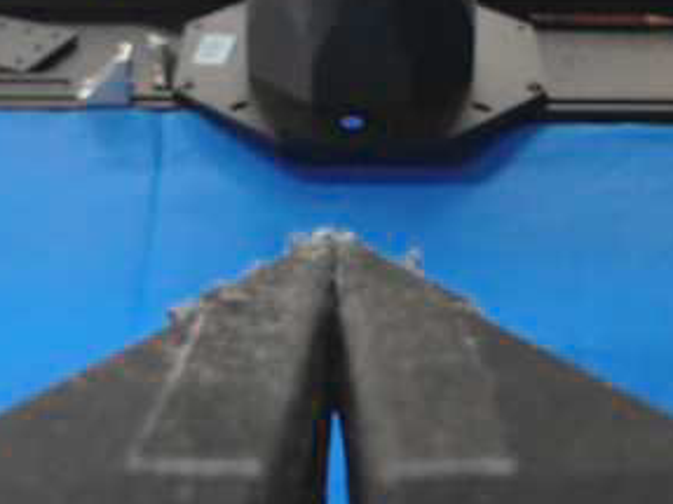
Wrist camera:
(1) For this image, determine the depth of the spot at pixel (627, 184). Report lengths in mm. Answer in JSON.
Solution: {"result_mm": 788}
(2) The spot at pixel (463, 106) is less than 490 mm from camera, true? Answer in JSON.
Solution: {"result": false}
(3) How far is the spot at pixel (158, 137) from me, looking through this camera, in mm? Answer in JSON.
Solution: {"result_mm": 823}
